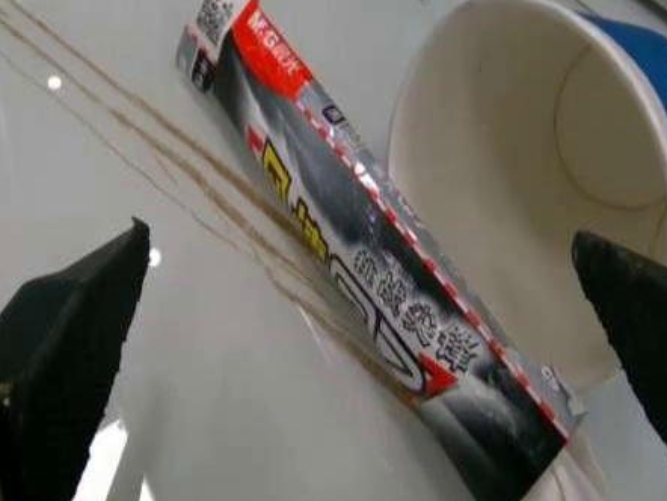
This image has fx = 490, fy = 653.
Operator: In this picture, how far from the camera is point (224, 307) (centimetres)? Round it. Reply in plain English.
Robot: From the look of it, point (224, 307) is 16 centimetres from the camera.
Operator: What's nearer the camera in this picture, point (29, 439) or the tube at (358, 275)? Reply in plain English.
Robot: Of point (29, 439) and the tube at (358, 275), nearest the camera position is point (29, 439).
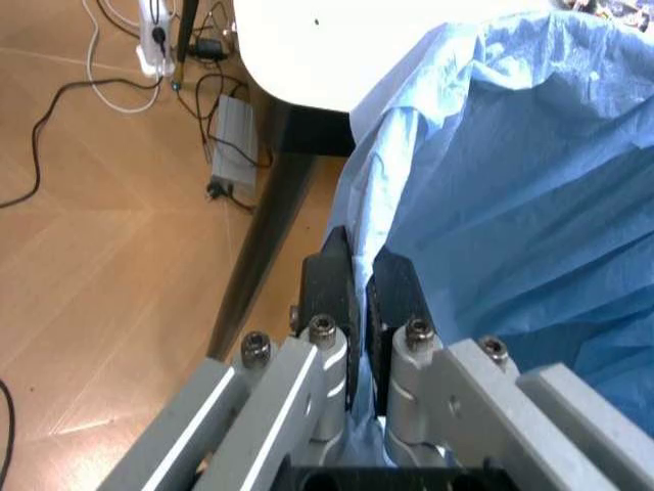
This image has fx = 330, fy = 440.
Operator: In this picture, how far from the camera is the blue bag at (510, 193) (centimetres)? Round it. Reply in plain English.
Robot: From the look of it, the blue bag at (510, 193) is 19 centimetres from the camera.
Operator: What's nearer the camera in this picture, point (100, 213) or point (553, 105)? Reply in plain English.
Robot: Of point (100, 213) and point (553, 105), nearest the camera position is point (553, 105).
